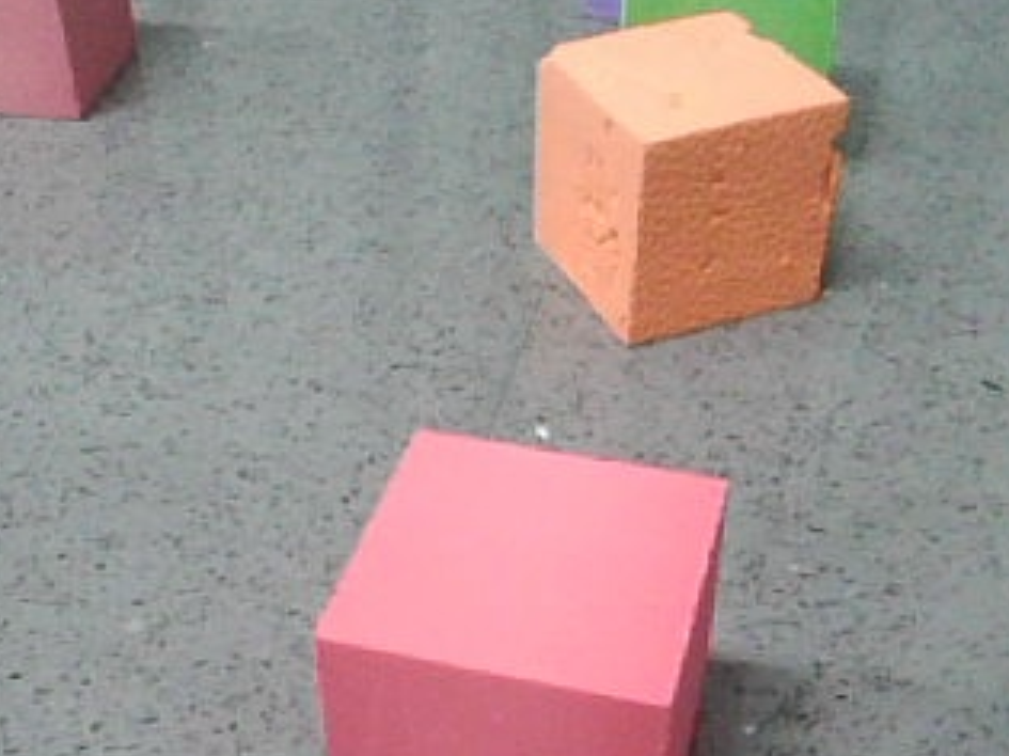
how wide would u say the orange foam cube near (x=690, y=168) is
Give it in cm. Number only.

8.5

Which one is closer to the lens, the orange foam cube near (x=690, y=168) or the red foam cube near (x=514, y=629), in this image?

red foam cube

